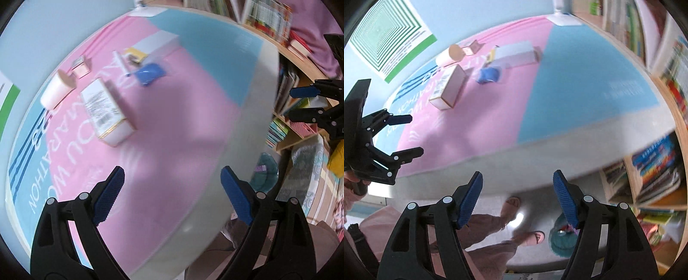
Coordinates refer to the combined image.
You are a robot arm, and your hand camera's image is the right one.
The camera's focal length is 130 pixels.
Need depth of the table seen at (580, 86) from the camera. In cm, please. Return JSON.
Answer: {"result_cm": 22.2}
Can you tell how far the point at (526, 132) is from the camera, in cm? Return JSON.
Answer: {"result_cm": 21.6}
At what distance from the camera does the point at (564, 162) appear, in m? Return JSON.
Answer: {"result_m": 0.186}
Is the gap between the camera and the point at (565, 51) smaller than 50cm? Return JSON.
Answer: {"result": true}
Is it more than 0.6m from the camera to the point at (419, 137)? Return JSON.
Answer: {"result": false}
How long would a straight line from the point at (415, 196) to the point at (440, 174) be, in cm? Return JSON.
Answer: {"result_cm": 11.6}
